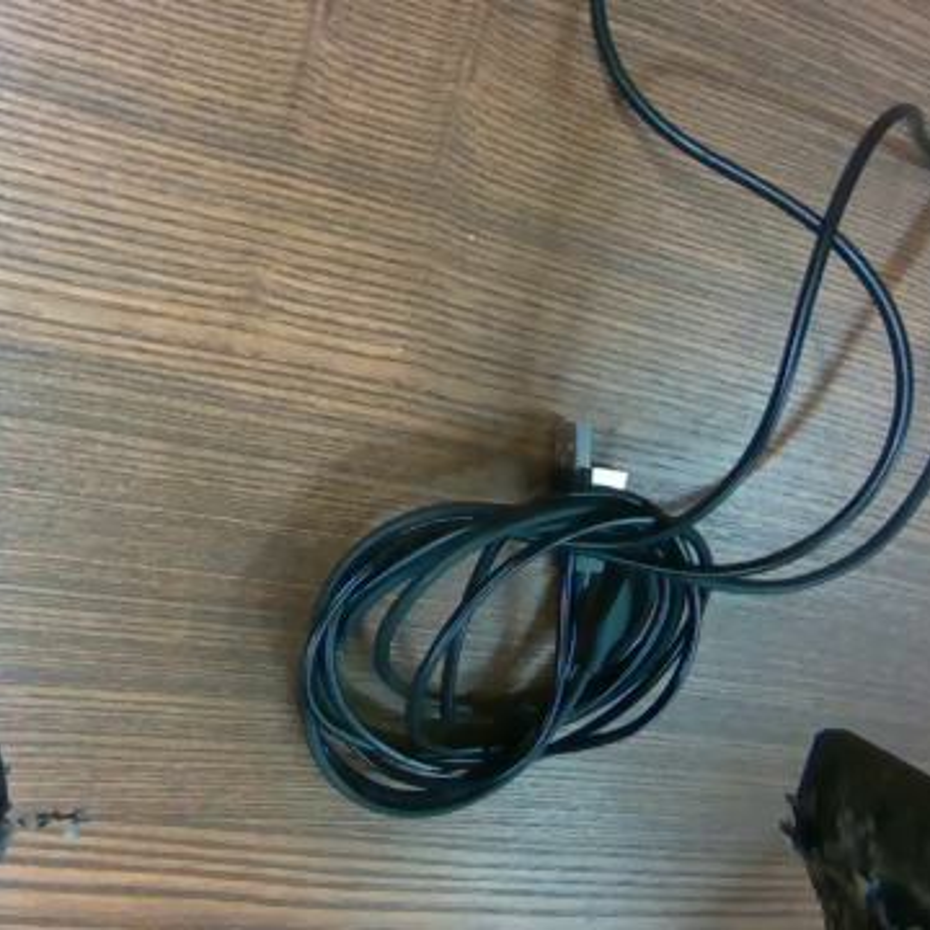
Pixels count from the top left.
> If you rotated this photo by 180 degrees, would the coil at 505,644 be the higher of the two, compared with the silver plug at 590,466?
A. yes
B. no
A
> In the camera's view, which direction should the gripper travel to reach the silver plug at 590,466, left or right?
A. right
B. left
A
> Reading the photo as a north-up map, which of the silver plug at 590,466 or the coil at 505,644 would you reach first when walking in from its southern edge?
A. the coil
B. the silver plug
A
